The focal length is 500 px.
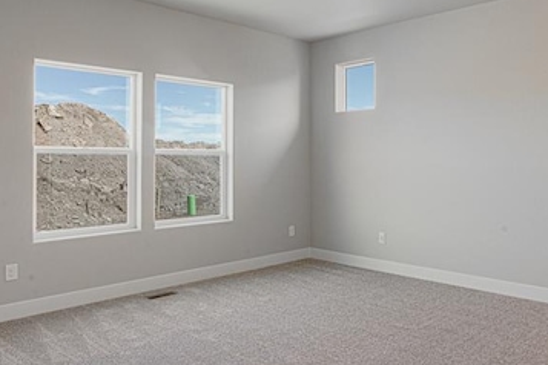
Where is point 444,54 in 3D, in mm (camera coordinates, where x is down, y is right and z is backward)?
(-1270, 1688, -4655)

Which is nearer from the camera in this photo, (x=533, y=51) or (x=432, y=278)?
(x=533, y=51)

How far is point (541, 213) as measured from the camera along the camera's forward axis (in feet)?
13.0

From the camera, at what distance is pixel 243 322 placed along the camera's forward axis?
383cm

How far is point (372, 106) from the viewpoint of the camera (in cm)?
544

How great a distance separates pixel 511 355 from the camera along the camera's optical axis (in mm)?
2943

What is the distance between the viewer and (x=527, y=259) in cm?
408

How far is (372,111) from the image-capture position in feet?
17.7

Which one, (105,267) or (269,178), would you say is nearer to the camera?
(105,267)

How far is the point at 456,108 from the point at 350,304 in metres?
2.12

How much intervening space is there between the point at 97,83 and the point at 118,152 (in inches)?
25.0

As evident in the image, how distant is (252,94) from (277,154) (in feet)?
2.49

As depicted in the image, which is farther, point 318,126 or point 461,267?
point 318,126

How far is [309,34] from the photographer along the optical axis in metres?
5.69

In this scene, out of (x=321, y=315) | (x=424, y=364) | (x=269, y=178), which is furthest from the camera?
(x=269, y=178)

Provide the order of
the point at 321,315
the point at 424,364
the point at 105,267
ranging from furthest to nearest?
the point at 105,267 → the point at 321,315 → the point at 424,364

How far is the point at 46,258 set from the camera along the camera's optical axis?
169 inches

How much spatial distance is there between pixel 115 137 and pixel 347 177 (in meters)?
2.49

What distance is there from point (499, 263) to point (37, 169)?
400cm

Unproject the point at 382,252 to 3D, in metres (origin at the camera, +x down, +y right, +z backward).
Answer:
(0.76, 1.20, -5.34)

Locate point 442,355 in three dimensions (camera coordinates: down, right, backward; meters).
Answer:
(1.07, 1.05, -3.01)

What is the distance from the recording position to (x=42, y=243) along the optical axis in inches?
168

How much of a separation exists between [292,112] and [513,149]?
2687 mm
